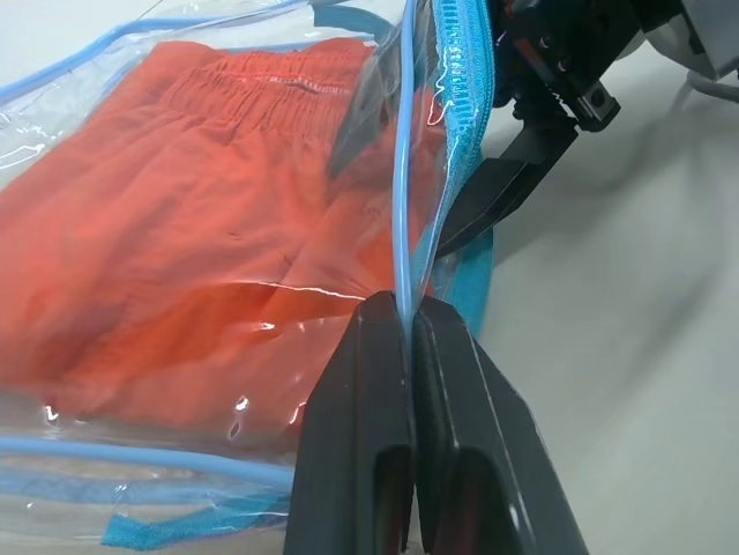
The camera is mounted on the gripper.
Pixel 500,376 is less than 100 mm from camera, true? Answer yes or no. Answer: yes
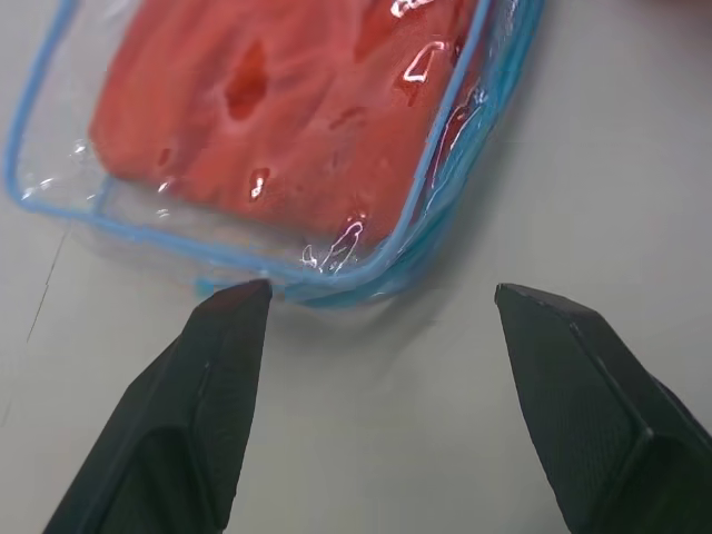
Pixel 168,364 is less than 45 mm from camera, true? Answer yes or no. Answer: no
